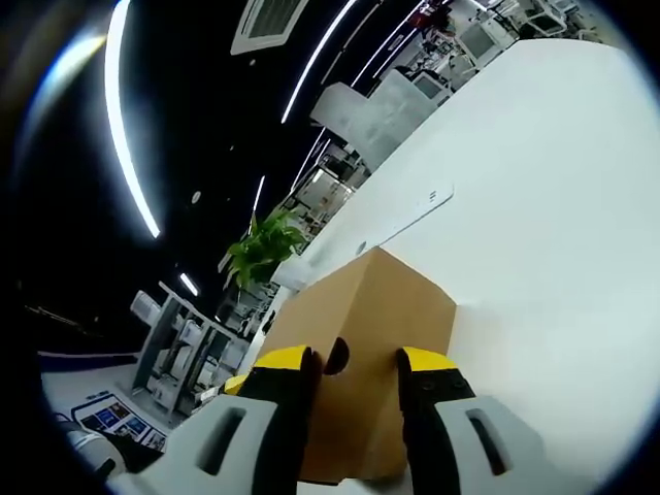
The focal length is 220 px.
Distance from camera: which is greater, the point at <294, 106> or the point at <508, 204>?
The point at <294, 106>.
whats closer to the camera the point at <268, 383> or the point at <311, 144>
The point at <268, 383>.
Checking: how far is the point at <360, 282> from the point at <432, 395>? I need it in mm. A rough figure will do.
Approx. 75 millimeters.
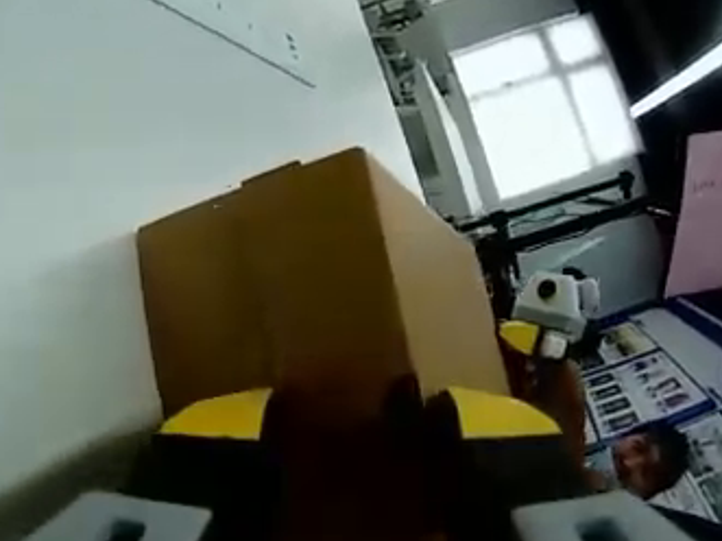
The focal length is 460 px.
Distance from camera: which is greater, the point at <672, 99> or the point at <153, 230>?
The point at <672, 99>.
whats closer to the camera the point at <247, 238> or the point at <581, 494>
The point at <581, 494>.
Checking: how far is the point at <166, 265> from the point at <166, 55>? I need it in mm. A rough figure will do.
Approx. 115 millimeters.
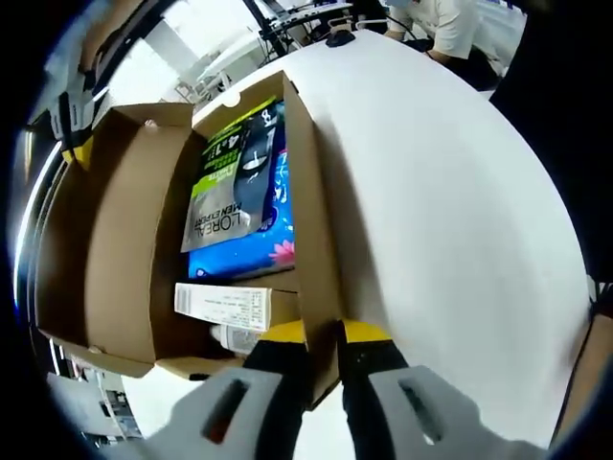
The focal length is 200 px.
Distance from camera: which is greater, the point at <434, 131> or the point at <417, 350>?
The point at <434, 131>.
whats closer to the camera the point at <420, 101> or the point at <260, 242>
The point at <260, 242>.
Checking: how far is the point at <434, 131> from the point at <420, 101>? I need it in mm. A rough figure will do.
Approx. 66 millimeters.
